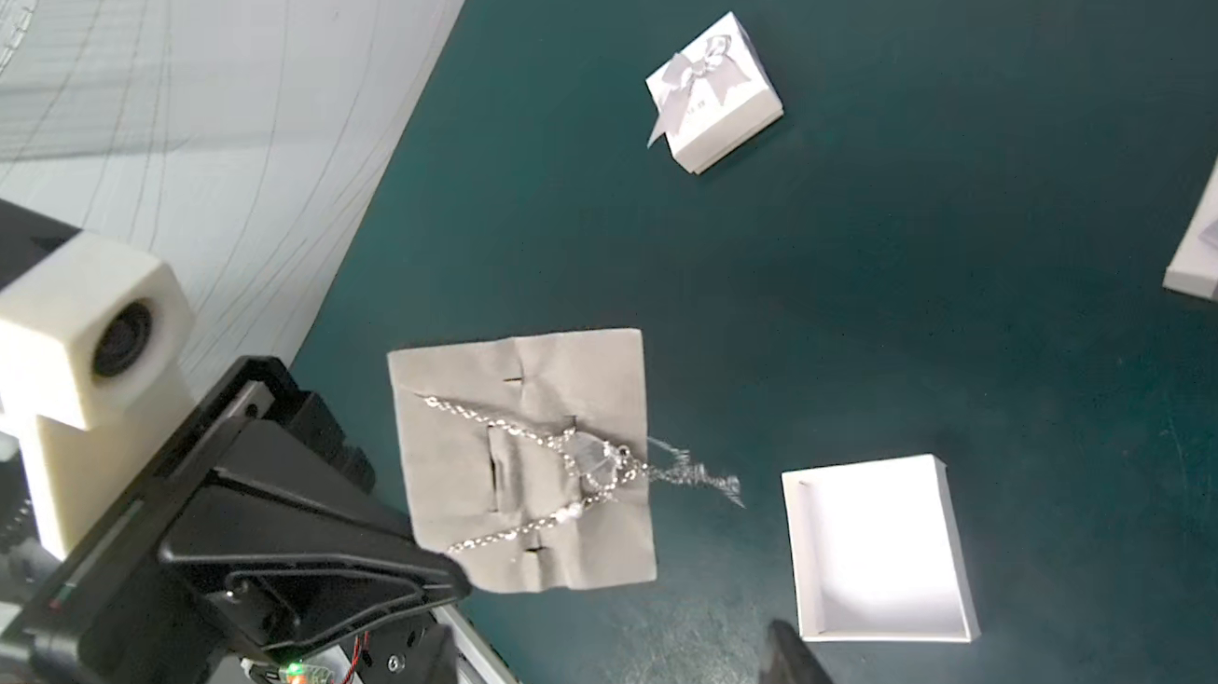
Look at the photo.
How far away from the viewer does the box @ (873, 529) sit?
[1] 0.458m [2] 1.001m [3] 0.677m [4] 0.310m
4
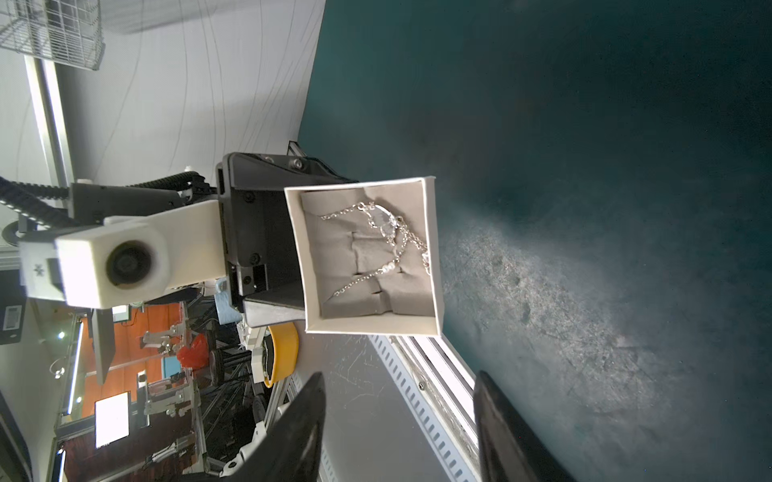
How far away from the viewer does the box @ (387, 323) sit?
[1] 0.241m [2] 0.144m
2
